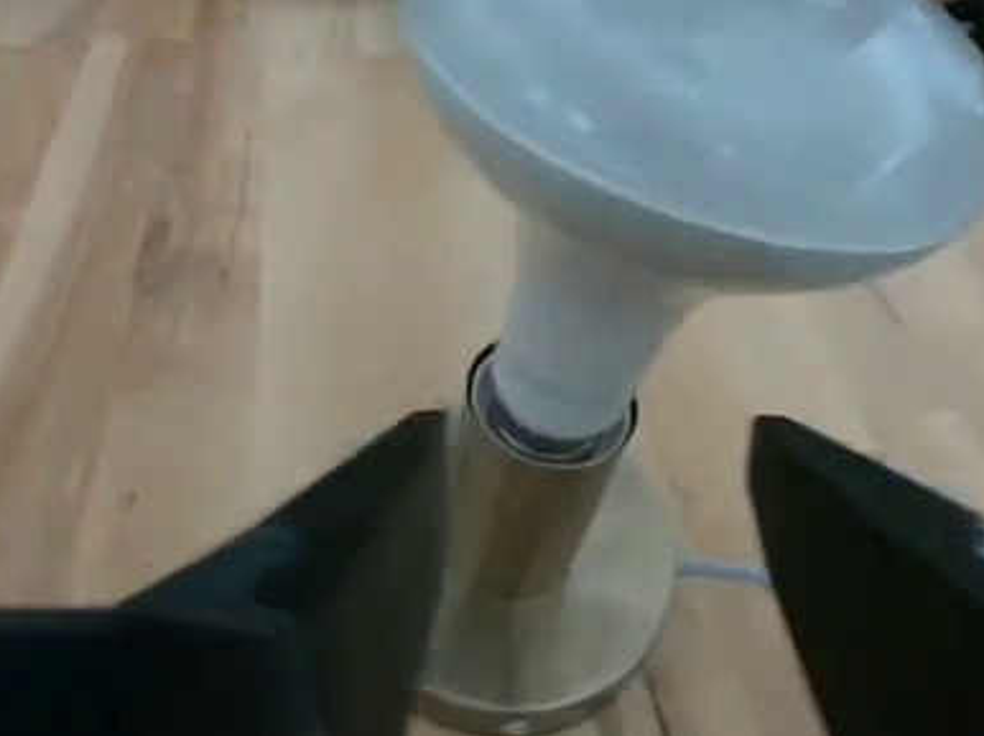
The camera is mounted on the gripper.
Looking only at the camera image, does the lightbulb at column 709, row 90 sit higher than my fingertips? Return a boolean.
true
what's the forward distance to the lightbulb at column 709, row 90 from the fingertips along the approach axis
9mm
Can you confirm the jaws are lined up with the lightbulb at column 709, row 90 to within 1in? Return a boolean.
false
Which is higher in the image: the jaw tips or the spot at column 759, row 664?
the jaw tips
